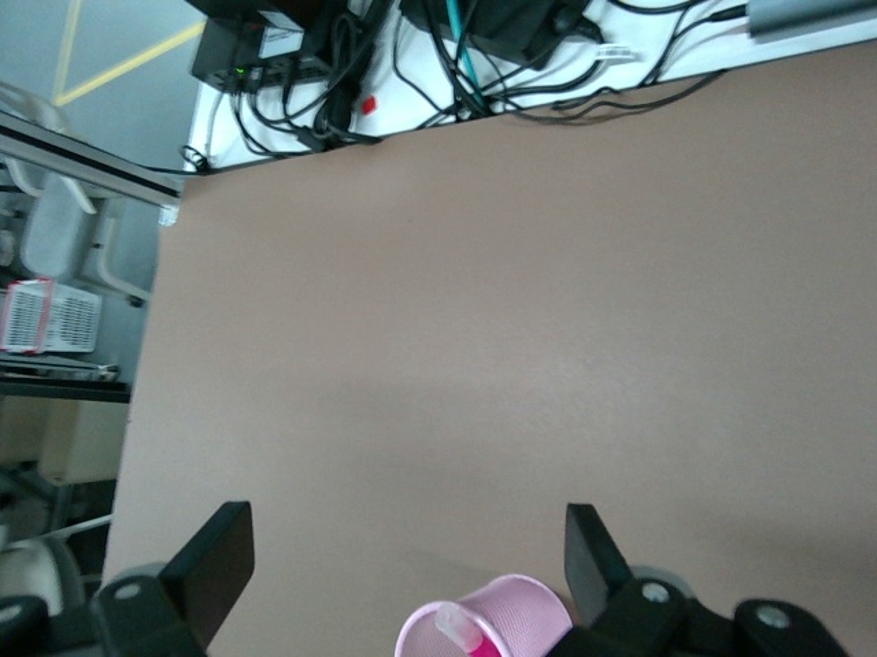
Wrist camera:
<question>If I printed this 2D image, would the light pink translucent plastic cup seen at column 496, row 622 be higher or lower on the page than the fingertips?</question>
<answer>lower</answer>
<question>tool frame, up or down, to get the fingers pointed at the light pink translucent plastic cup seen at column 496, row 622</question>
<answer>down</answer>
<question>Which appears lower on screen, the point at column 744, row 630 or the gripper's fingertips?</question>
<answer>the point at column 744, row 630</answer>
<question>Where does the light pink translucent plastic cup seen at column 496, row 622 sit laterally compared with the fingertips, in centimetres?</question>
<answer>right 4.3 cm</answer>
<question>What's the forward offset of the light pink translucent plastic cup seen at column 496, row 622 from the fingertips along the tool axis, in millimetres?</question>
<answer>146 mm</answer>
